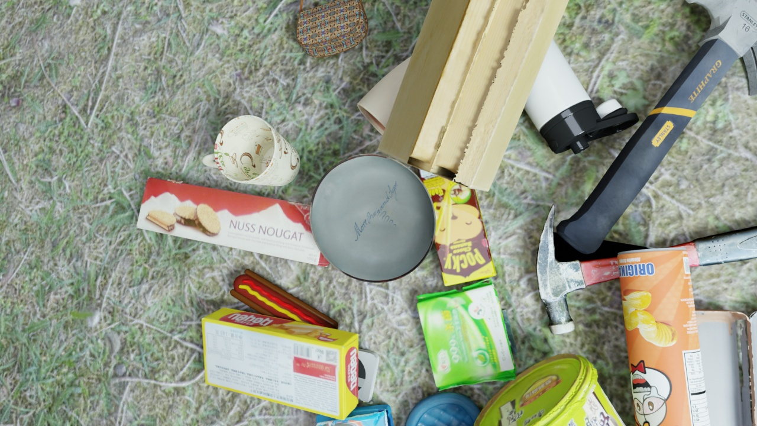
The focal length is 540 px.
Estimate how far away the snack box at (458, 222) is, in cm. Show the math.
Opposite edges: (423, 170), (450, 286)
Actual size: about 14.1 cm
Apparent size = sqrt((450 - 423)^2 + (286 - 170)^2) = 119 px
Distance from the camera = focal length * actual size / apparent size = 540 * 14.1 / 119 = 64.0 cm
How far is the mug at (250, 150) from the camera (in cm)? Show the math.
Opposite edges: (220, 130), (295, 177)
Actual size: about 11.3 cm
Apparent size = sqrt((295 - 220)^2 + (177 - 130)^2) = 89 px
Distance from the camera = focal length * actual size / apparent size = 540 * 11.3 / 89 = 68.6 cm
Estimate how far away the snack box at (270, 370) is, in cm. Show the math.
Opposite edges: (203, 347), (358, 378)
Actual size: about 18.9 cm
Apparent size = sqrt((358 - 203)^2 + (378 - 347)^2) = 158 px
Distance from the camera = focal length * actual size / apparent size = 540 * 18.9 / 158 = 64.6 cm
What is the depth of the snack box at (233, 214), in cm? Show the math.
Opposite edges: (136, 221), (327, 260)
Actual size: about 25.6 cm
Apparent size = sqrt((327 - 136)^2 + (260 - 221)^2) = 195 px
Distance from the camera = focal length * actual size / apparent size = 540 * 25.6 / 195 = 70.9 cm
